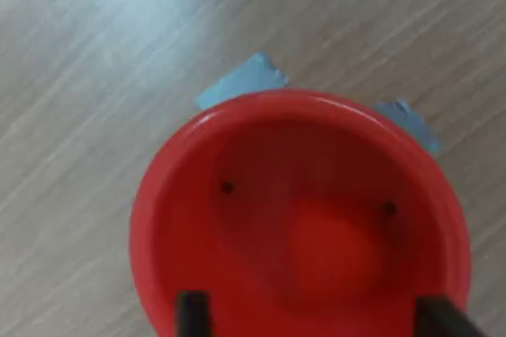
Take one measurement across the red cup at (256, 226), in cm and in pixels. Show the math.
Physical size ≈ 9.3 cm
Edges: (131, 226), (465, 226)
Size in the image = 465 − 131 = 334 px
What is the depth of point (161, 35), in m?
0.276
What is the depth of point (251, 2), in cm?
26.5
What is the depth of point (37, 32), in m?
0.290
